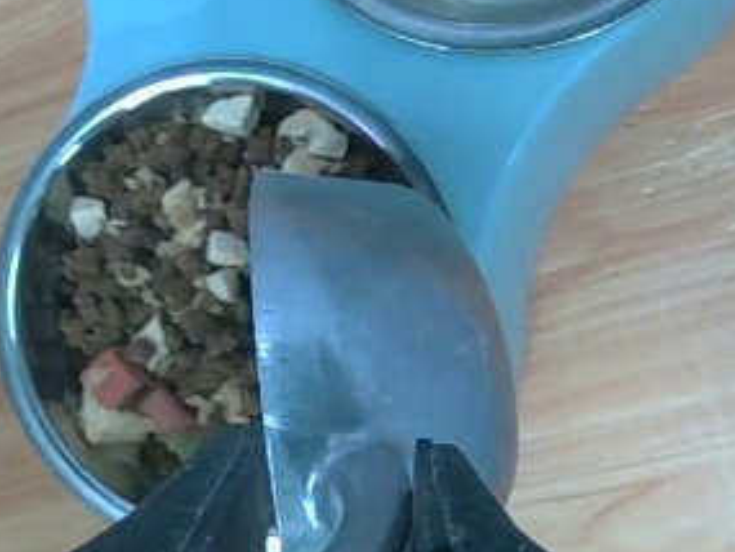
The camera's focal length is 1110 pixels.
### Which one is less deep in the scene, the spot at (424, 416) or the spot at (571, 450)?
spot at (424, 416)

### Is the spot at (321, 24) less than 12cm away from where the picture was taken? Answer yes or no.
No

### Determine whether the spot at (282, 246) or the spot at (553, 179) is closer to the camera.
spot at (282, 246)

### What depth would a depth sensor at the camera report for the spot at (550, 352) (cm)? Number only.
33.1

